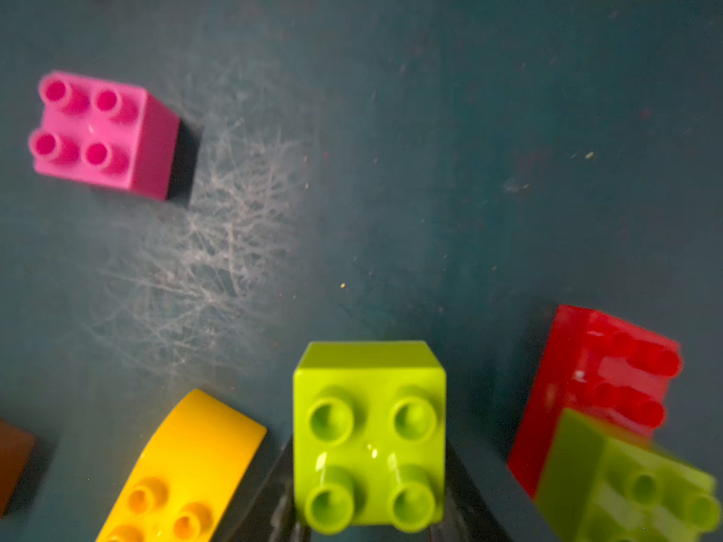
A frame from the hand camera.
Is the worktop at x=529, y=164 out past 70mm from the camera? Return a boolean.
true

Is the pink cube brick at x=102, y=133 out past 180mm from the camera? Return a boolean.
false

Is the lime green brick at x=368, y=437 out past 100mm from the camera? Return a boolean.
false

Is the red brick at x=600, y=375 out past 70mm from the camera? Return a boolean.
true

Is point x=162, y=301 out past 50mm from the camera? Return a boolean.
true

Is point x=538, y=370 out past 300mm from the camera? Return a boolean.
false

